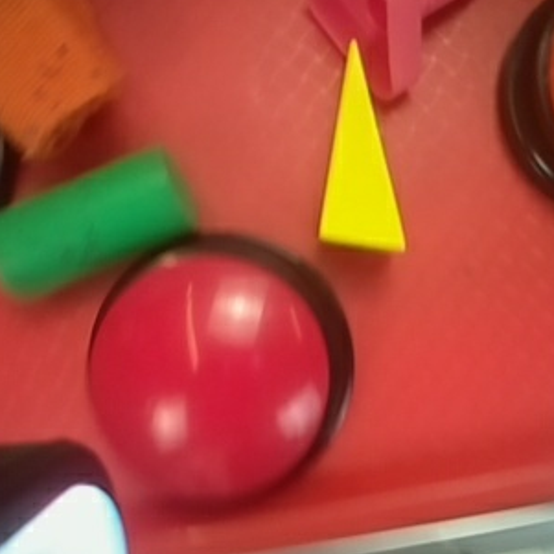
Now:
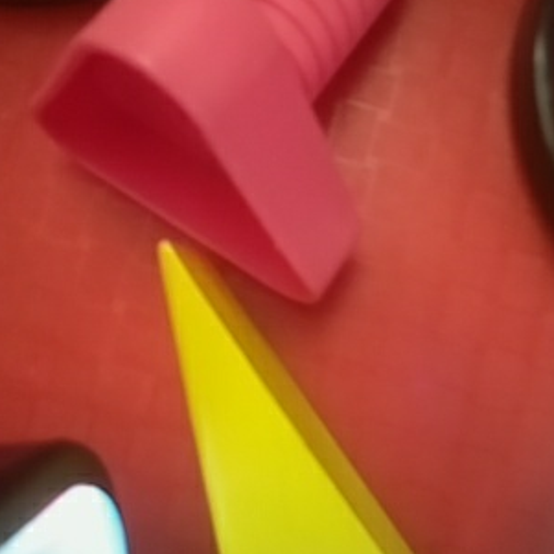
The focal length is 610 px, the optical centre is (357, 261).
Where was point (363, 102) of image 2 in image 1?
[439, 32]
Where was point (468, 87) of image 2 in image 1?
[488, 43]
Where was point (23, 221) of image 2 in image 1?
[276, 27]
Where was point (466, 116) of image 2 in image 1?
[482, 55]
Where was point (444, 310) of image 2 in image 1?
[441, 132]
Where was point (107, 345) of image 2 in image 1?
[294, 91]
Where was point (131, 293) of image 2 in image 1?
[312, 74]
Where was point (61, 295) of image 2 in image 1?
[282, 64]
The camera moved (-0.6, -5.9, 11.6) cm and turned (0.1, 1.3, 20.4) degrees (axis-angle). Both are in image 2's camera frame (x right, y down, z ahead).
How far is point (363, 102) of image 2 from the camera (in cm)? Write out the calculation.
Same point in image 1: (439, 32)
Lens distortion: small
With the camera's turn undone = (439, 32) rotated by (-0.1, -1.3, -20.4) degrees = (341, 22)
Parallax in y = 22 - 102 = -80 px
Pixels from centre = 22 - 261 = -239 px
Depth = (focal length · move down - pixels from centre · move ahead) / parallax = (610 · (-5.9) - (-239) · 11.6) / (-80) = (-3599 - (-2772.4)) / (-80) = -826.6 / (-80) = 10.3 cm
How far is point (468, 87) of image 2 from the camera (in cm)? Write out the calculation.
Same point in image 1: (488, 43)
Lens distortion: small
With the camera's turn undone = (488, 43) rotated by (-0.1, -1.3, -20.4) degrees = (390, 15)
Parallax in x = 390 - 468 = -78 px
Pixels from centre = 390 - 357 = 33 px
Depth = (focal length · move right - pixels from centre · move ahead) / parallax = (610 · (-0.6) - 33 · 11.6) / (-78) = (-366 - 382.8) / (-78) = -748.8 / (-78) = 9.6 cm
